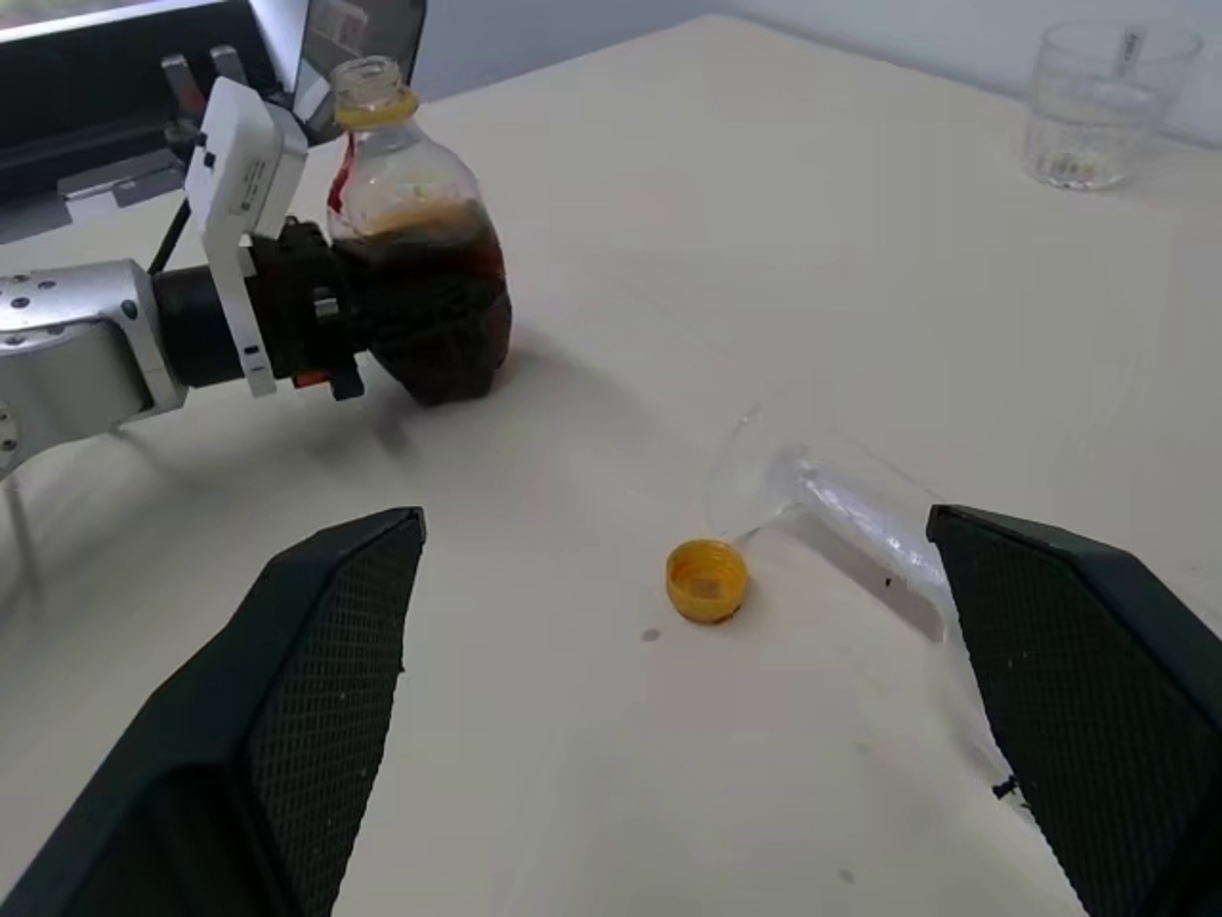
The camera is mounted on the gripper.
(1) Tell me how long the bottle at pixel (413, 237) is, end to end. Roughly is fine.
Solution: 6in
